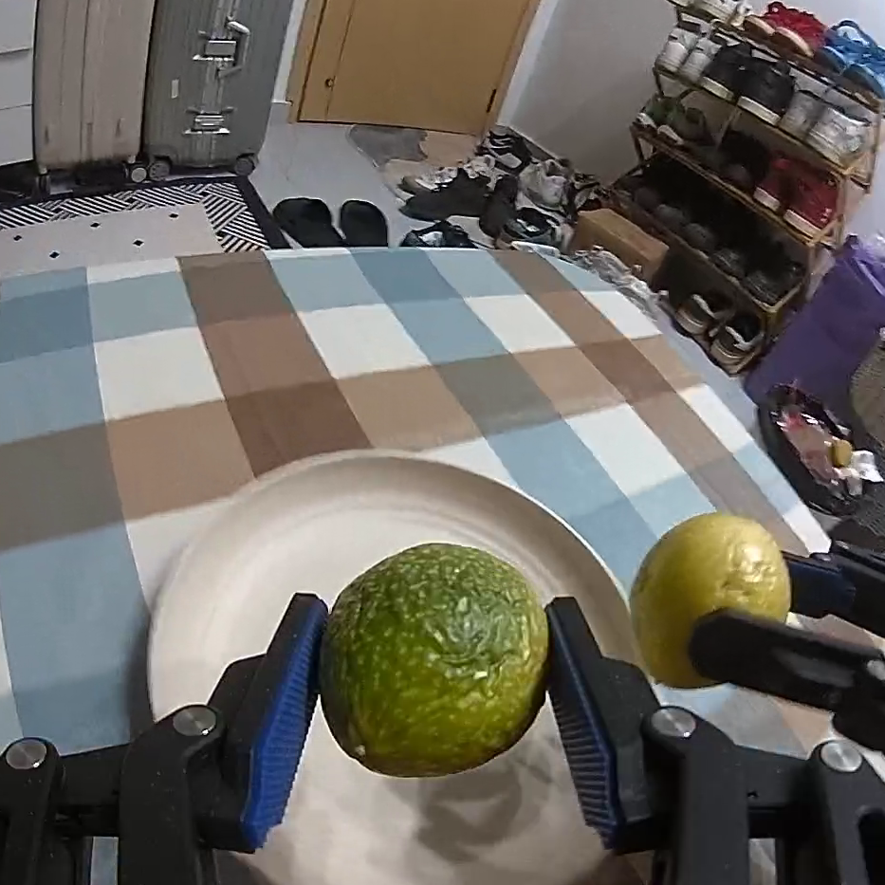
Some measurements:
The distance separating the green fruit @ [435, 644] and the cream plate @ [472, 850] is roughly 14 centimetres.
A gripper closing on the green fruit @ [435, 644] needs an opening of about 4 centimetres.
In camera coordinates, the small brownish-yellow fruit @ [709, 563] has a depth of 15 centimetres.
